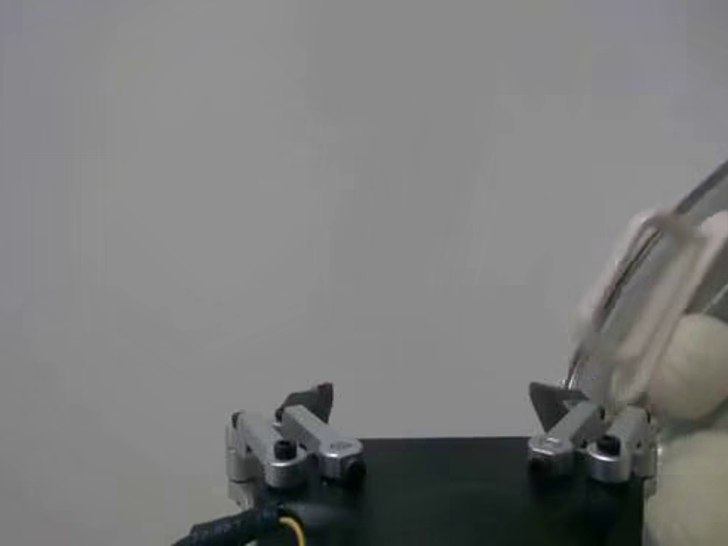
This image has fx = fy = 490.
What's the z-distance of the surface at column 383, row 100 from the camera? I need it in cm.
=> It's about 61.3 cm away.
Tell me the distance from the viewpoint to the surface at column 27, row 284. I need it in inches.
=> Close to 24.3 in.
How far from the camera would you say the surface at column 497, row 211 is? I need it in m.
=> I'd estimate 0.598 m.
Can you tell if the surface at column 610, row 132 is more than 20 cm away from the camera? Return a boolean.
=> True
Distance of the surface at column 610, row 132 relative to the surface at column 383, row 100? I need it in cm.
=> Close to 29.2 cm.
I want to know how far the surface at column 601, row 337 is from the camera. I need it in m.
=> Looks like 0.374 m.
